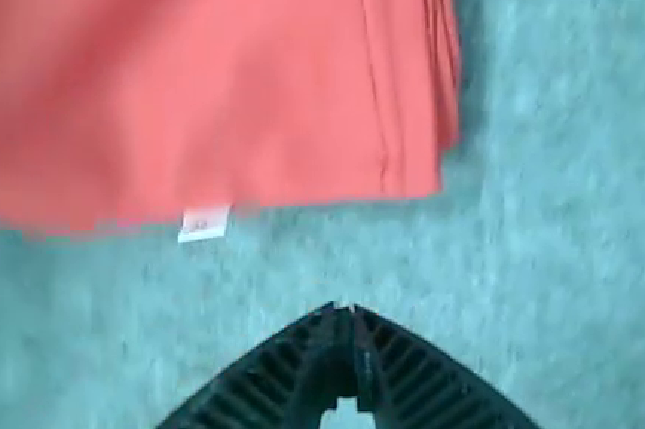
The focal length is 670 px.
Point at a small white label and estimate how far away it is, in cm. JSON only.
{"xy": [201, 224], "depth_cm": 23.9}
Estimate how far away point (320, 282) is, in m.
0.24
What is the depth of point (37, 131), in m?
0.22
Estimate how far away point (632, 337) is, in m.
0.24
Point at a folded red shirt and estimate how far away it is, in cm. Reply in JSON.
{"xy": [180, 36], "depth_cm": 21.3}
